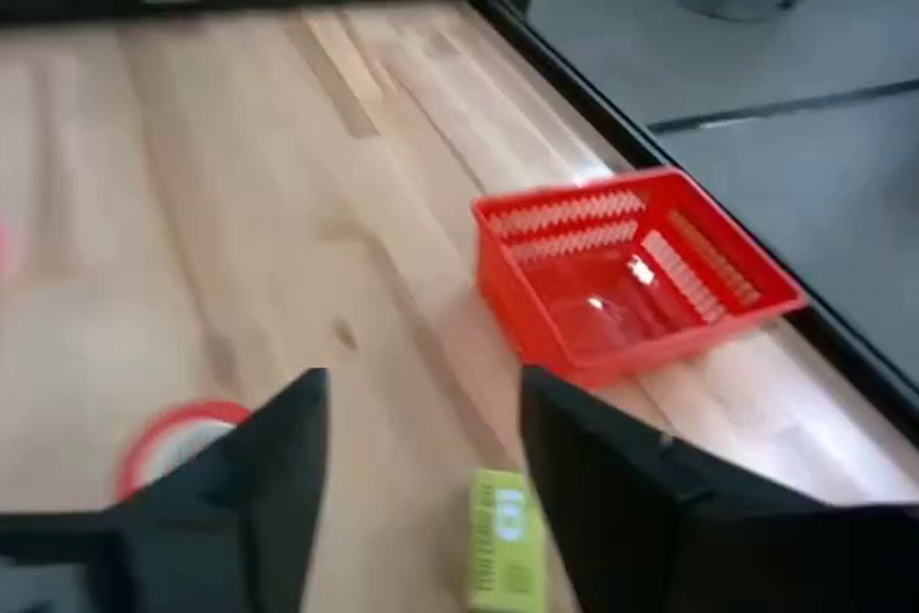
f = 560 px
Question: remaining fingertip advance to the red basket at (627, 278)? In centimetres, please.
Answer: ~24.9cm

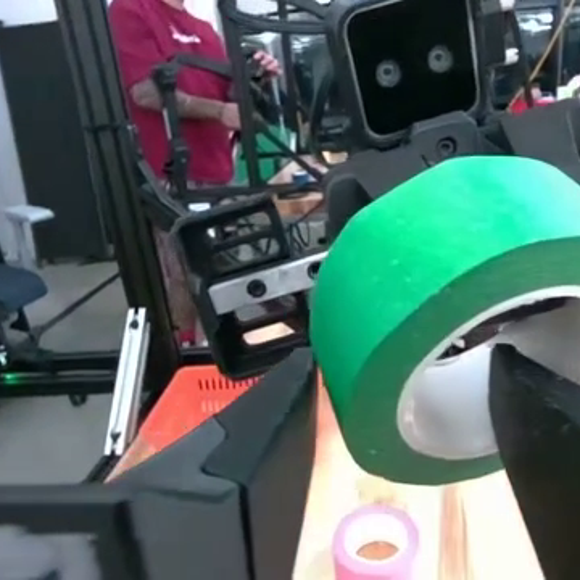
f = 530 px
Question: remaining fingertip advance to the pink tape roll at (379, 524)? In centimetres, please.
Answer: ~19.5cm

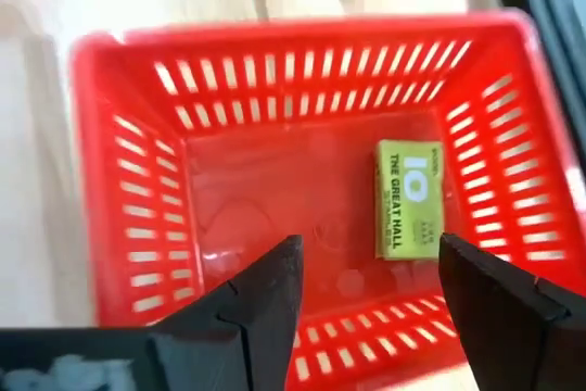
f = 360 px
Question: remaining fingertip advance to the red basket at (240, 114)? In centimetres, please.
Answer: ~5.4cm

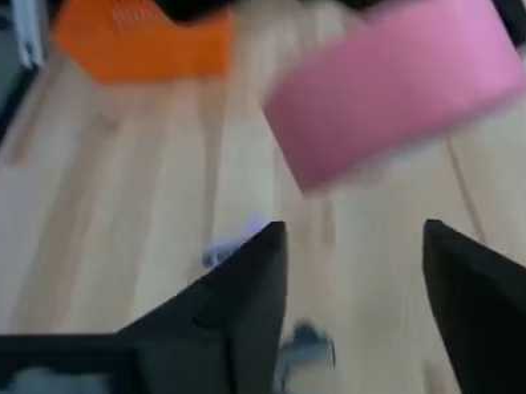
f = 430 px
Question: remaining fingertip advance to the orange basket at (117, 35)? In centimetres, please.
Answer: ~28.4cm

